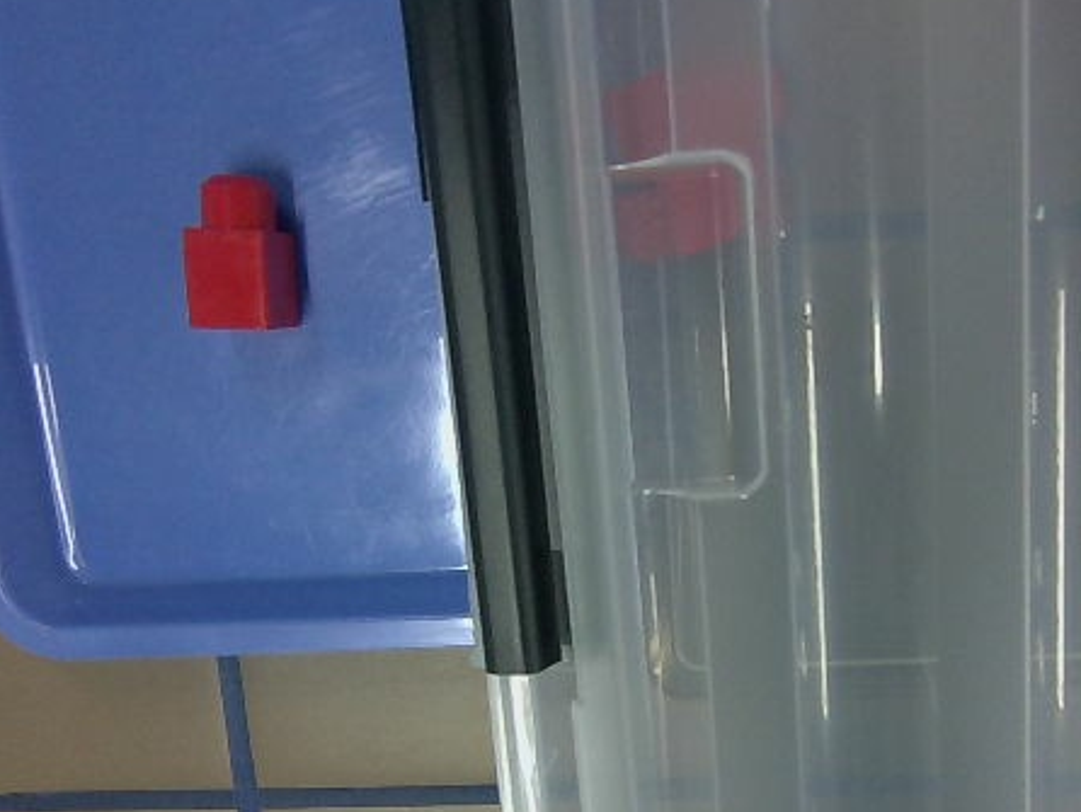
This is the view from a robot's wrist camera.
Query: I'm about to grab the red block at <238, 260>. How wide is it?
Result: 4.0 cm
Query: What does the red block at <238, 260> measure lengthwise?
Result: 5.9 cm
Query: Report the depth value at the red block at <238, 260>.
Result: 42.4 cm
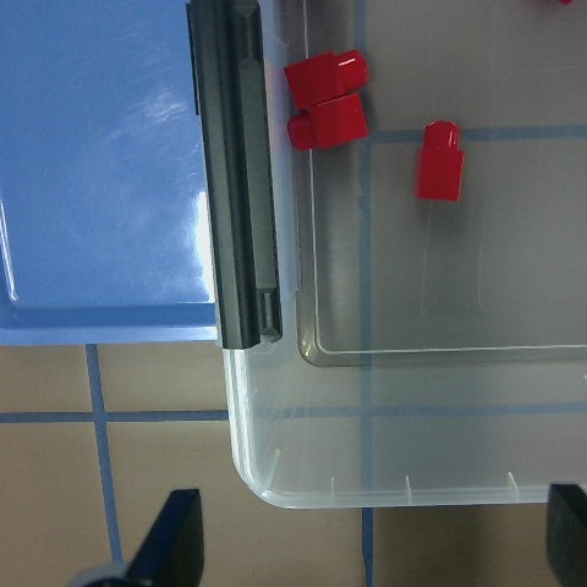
Query: Report the depth value at the red block at <439, 174>.
Result: 41.9 cm
